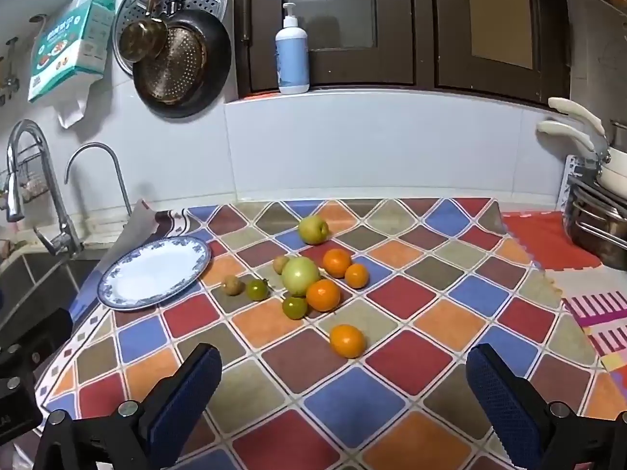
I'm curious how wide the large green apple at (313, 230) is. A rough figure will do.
5 centimeters
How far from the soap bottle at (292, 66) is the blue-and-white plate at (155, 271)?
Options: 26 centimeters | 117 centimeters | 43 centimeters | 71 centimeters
43 centimeters
